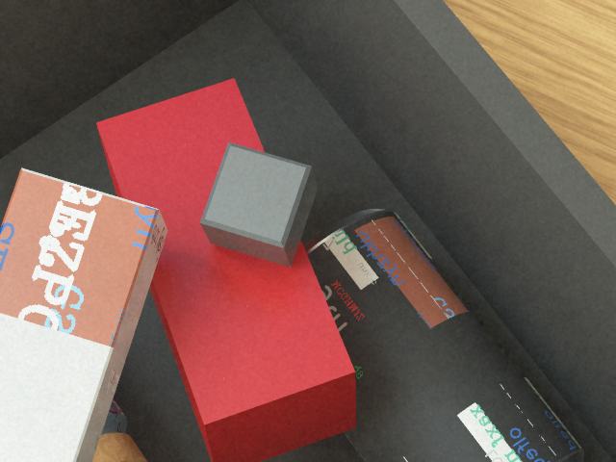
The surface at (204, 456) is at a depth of 63.5 cm.
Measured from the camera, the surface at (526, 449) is 56.5 cm away.
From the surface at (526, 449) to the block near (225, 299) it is 12.0 cm.
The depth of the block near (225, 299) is 53.6 cm.
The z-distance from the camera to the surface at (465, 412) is 56.9 cm.
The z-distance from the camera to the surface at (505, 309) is 62.9 cm.
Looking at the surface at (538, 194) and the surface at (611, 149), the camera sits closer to the surface at (538, 194).
